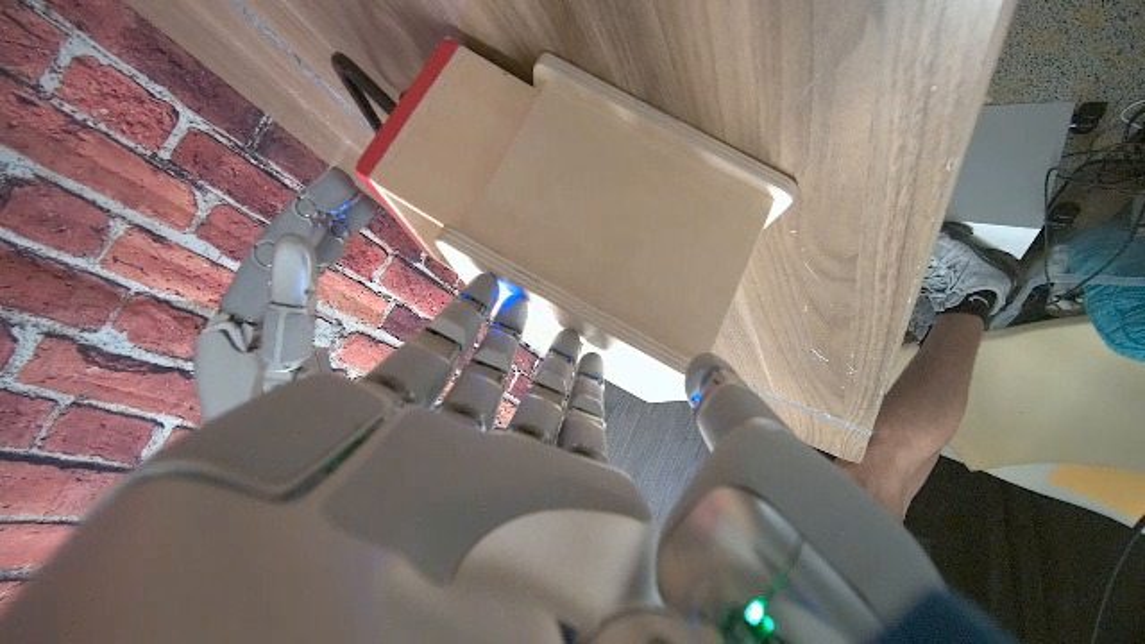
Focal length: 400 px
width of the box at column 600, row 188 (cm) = 10.9
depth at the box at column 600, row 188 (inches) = 7.8
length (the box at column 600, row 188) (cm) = 19.6
